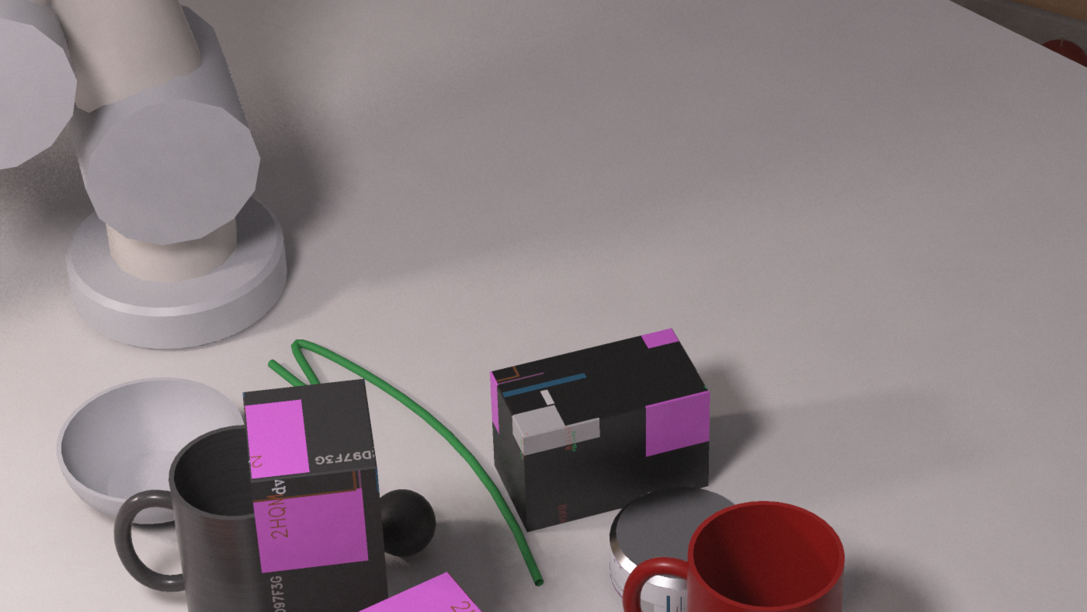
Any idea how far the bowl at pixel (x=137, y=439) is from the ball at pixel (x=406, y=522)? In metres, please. Looks like 0.20 meters.
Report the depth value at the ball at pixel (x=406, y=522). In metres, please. Roughly 1.64 meters from the viewpoint.
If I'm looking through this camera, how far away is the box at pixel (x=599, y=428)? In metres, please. Roughly 1.65 meters.
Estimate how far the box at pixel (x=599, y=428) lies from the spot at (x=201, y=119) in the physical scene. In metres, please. I get 0.32 meters.
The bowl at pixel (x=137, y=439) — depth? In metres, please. I'd say 1.74 meters.
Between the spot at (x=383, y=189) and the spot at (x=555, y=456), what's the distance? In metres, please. 0.36 meters or so.
